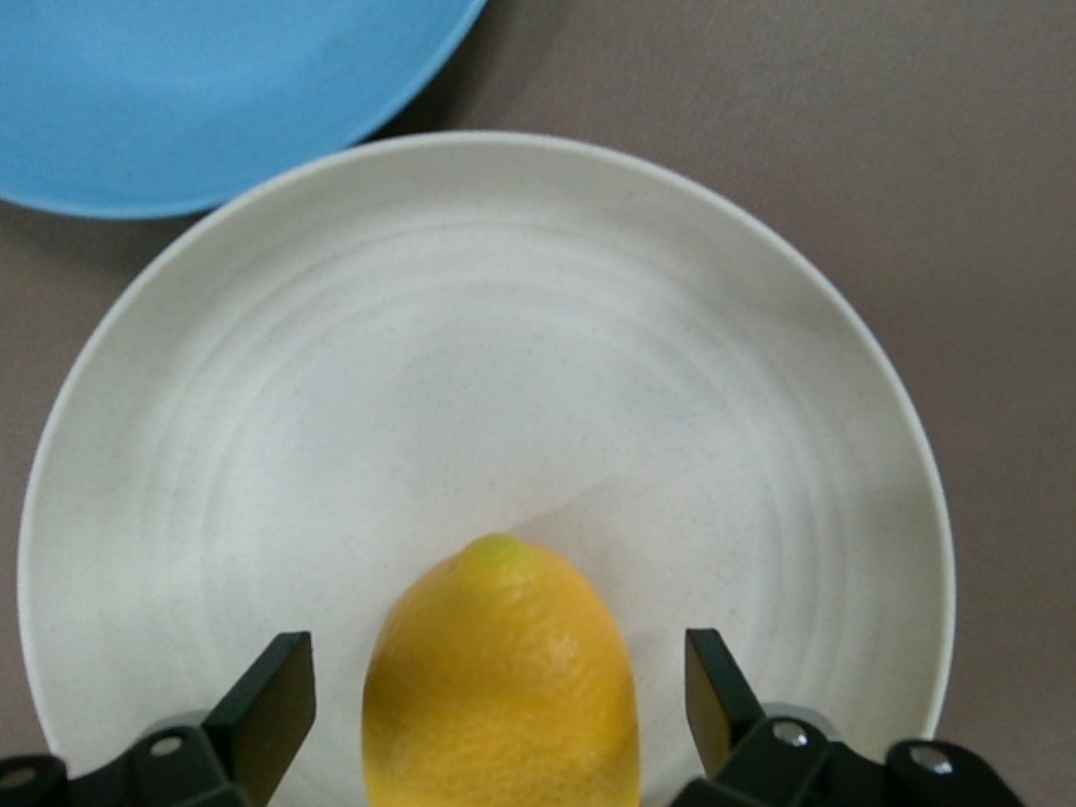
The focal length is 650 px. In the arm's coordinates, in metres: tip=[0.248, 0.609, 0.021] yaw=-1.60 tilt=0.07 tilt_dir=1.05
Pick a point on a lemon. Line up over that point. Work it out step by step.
Lemon: at (498, 696)
Spot straight below the gripper: (499, 642)
Offset right in the image ≈ 0.004 m
Offset up in the image ≈ 0.004 m
Image right, in the arm's axes = (cos(yaw), sin(yaw)) = (cos(-1.60), sin(-1.60)) = (-0.029, -1.000)
Image up, in the arm's axes = (-sin(yaw), cos(yaw)) = (1.000, -0.029)
Move = offset right · image right + offset up · image up = 0.004 · (-0.029, -1.000) + 0.004 · (1.000, -0.029) = (0.004, -0.004) m
New position = tip + move = (0.248, 0.609) + (0.004, -0.004) = (0.252, 0.605) m
Distance to move = √(0.004² + (-0.004)²) = 0.006 m
Already lined up (within 0.02 m)? 0.006 < 0.02, so yes
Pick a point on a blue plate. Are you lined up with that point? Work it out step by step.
Blue plate: at (143, 110)
Spot straight below the gripper: (499, 642)
Offset right in the image ≈ -0.089 m
Offset up in the image ≈ 0.136 m
Image right, in the arm's axes = (cos(yaw), sin(yaw)) = (cos(-1.60), sin(-1.60)) = (-0.029, -1.000)
Image up, in the arm's axes = (-sin(yaw), cos(yaw)) = (1.000, -0.029)
Move = offset right · image right + offset up · image up = -0.089 · (-0.029, -1.000) + 0.136 · (1.000, -0.029) = (0.139, 0.085) m
New position = tip + move = (0.248, 0.609) + (0.139, 0.085) = (0.387, 0.694) m
Distance to move = √(0.139² + 0.085²) = 0.163 m
Lined up (within 0.02 m)? 0.163 ≥ 0.02, so no
